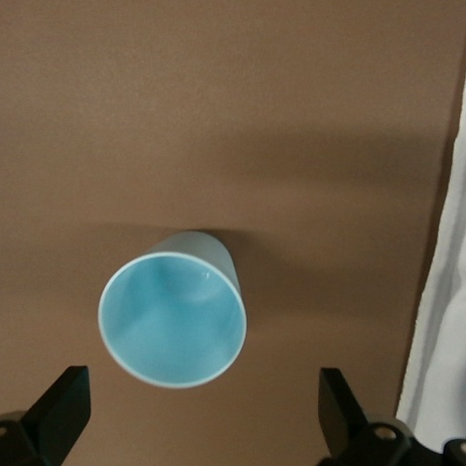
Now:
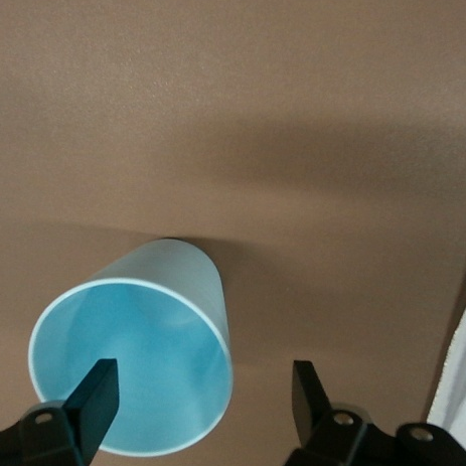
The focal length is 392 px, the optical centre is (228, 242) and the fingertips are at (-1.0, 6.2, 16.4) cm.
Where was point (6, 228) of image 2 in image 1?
[62, 230]
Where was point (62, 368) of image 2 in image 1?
[120, 329]
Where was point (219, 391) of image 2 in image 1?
[238, 334]
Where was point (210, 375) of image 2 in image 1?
[229, 328]
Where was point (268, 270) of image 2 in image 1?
[270, 252]
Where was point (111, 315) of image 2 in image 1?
[148, 291]
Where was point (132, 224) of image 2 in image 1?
[161, 221]
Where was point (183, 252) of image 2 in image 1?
[202, 239]
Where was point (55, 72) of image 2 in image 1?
[99, 107]
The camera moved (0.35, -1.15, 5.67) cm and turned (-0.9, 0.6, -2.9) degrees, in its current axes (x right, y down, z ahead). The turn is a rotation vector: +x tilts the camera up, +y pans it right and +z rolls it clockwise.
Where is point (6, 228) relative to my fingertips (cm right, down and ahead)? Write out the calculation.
Match in image 1: (62, 230)
Lens distortion: small
Without the rotation = (62, 230) rotated by (0.9, -0.6, 2.9) degrees = (58, 215)
Parallax in x = 58 - 6 = 52 px
Pixels from centre = 58 - 228 = -170 px
Depth = (focal length * move right - pixels from centre * move ahead) / parallax = (392 * 0.35 - (-170) * 5.67) / 52 = (137.2 - (-963.9)) / 52 = 1101.1 / 52 = 21.2 cm
Right of the camera = (x - centre x) * depth / focal length = (6 - 228) * 21.2 / 392 = -12.0 cm
Down from the camera = (y - centre y) * depth / focal length = (228 - 242) * 21.2 / 392 = -0.8 cm
Offset = (right, down, depth) - fingertips = (-12.0, -0.8, 21.2) - (-1.0, 6.2, 16.4) = (-11.0, -7.0, 4.8) cm
Between the fingers? no
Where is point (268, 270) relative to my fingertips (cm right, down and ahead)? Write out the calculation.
Match in image 1: (270, 252)
Lens distortion: small
Without the rotation = (270, 252) rotated by (0.9, -0.6, 2.9) degrees = (265, 248)
Parallax in y = 248 - 270 = -22 px
Pixels from centre = 248 - 242 = 6 px
Depth = (focal length * move down - pixels from centre * move ahead) / parallax = (392 * (-1.15) - 6 * 5.67) / (-22) = (-450.8 - 34.02) / (-22) = -484.82 / (-22) = 22.0 cm
Right of the camera = (x - centre x) * depth / focal length = (268 - 228) * 22.0 / 392 = 2.2 cm
Down from the camera = (y - centre y) * depth / focal length = (270 - 242) * 22.0 / 392 = 1.6 cm
Offset = (right, down, depth) - fingertips = (2.2, 1.6, 22.0) - (-1.0, 6.2, 16.4) = (3.2, -4.6, 5.6) cm
Between the fingers? no
